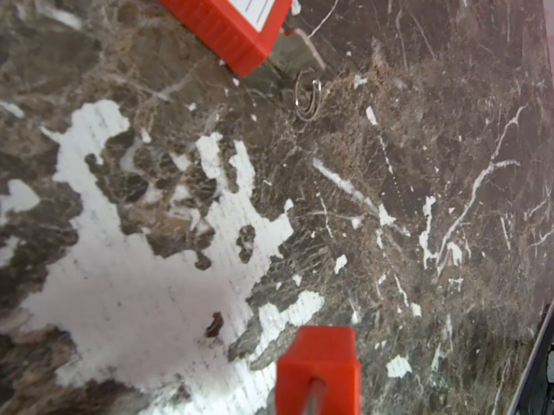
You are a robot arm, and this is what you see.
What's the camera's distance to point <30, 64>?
4.4in
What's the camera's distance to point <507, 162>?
13.8in
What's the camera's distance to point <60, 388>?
4.1in
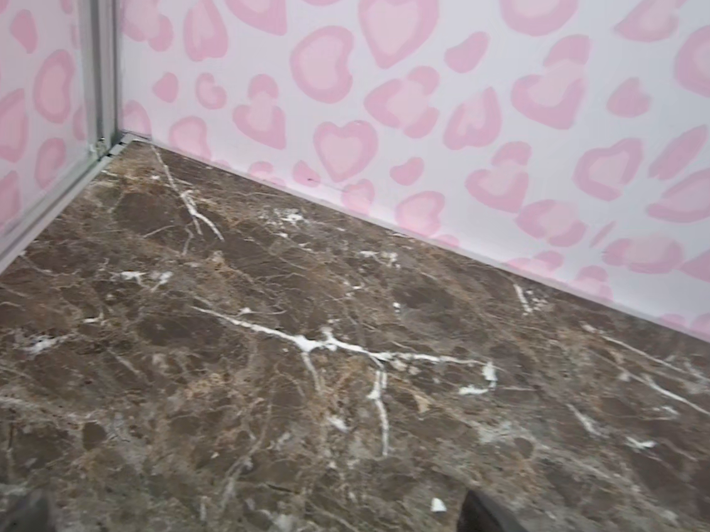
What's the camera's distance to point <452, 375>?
15.9in
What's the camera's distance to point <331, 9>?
16.8in
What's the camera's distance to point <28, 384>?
9.5in
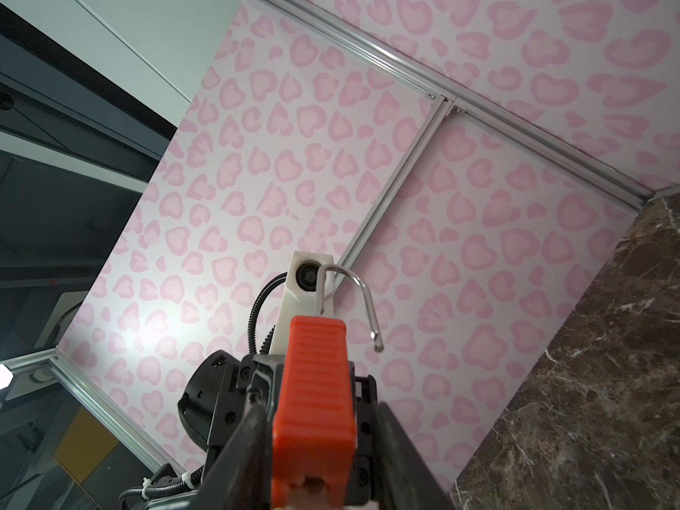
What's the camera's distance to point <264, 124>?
27.1in
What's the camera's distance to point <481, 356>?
24.7in
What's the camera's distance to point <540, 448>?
17.2in
